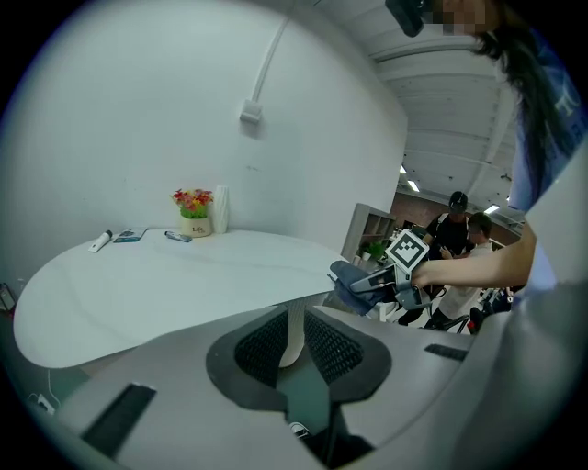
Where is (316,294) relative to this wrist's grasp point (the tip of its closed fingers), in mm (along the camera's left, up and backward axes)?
(-48, -103, -253)

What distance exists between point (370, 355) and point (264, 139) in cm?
80.0

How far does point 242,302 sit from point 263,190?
581mm

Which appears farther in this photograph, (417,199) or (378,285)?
(417,199)

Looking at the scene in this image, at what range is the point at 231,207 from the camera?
2.127 feet

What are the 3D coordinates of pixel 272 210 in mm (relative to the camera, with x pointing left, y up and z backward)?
(135, 152, -777)

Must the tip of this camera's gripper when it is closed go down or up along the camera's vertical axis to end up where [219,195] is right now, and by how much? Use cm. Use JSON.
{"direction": "up", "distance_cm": 23.2}

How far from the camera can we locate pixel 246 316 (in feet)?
0.277

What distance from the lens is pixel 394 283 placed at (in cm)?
25.5

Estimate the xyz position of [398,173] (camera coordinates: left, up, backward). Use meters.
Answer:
(-1.369, 0.864, -1.516)

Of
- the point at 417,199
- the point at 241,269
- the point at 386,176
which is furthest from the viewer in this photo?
the point at 417,199

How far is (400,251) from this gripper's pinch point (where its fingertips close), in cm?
23.9

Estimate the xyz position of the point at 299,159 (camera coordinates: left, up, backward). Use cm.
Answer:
(-2.3, 45.7, -74.7)

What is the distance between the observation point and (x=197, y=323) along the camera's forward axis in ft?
0.651

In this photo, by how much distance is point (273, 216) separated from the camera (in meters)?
0.792

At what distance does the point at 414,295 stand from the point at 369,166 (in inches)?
49.90

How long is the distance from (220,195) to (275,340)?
0.594 metres

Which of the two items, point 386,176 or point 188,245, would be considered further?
point 386,176

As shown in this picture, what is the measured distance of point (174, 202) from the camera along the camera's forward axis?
1.601 feet

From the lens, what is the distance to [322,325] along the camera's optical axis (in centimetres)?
8.2

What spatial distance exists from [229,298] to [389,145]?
1.888 meters

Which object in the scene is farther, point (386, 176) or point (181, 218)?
point (386, 176)

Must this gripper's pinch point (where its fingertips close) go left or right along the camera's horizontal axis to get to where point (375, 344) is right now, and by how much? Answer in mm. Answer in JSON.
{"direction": "right", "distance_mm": 31}

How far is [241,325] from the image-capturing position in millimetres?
72

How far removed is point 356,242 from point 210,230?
114.7 centimetres

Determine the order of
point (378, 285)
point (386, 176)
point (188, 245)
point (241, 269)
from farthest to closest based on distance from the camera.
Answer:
point (386, 176), point (188, 245), point (241, 269), point (378, 285)

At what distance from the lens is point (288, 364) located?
68.6 cm
